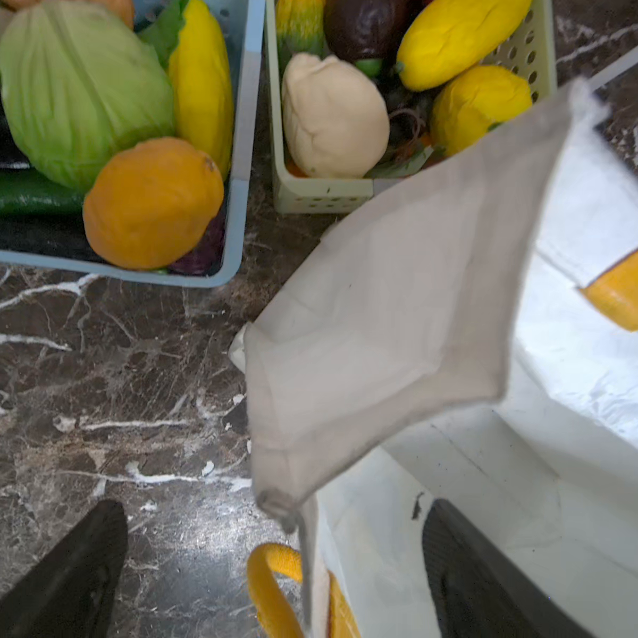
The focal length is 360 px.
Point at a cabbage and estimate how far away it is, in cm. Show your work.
Pixel: (87, 100)
Edges: (10, 129), (143, 43)
Size in pixels = √((143 - 10)² + (129 - 43)²) = 158 px
True size ≈ 8.9 cm
Distance from the camera = focal length · true size / size in pixels = 360 · 8.9 / 158 = 20.3 cm
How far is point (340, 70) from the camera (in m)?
0.231
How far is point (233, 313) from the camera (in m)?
0.307
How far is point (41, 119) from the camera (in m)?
0.191
